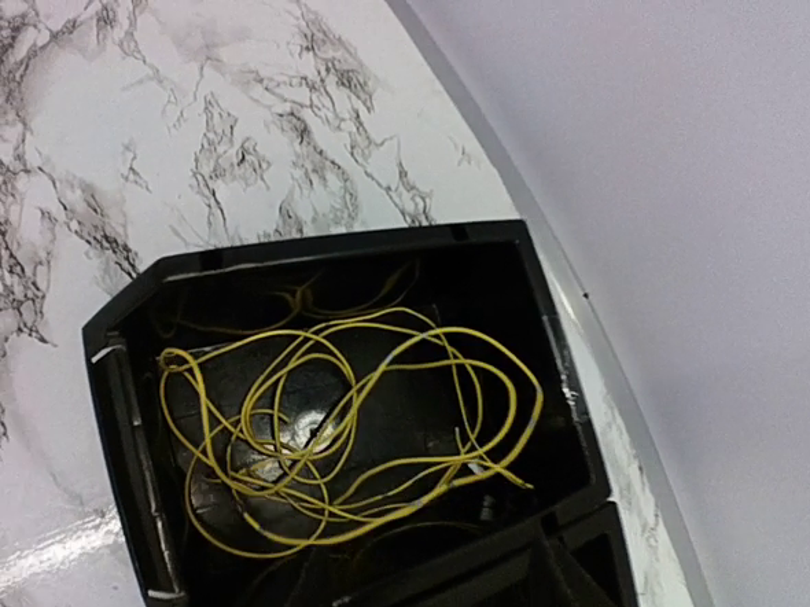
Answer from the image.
Q: is the gripper's straight-ahead path within 0.5 inches of the black three-compartment bin at 468,275?
A: Nope.
Q: Work out the camera-relative left/right, up/down and forward/back move that takes the black three-compartment bin at 468,275 to the spot where the marble at 169,127 is. Round it.
A: 6 inches left / 3 inches up / 0 inches forward.
